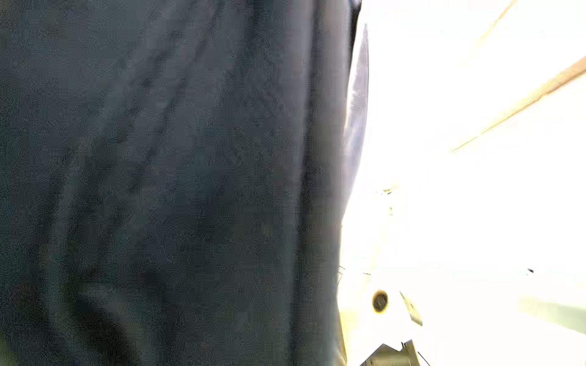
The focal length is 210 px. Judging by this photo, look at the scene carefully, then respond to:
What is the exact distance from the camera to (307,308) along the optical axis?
0.273 ft

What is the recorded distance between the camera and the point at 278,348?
0.062m
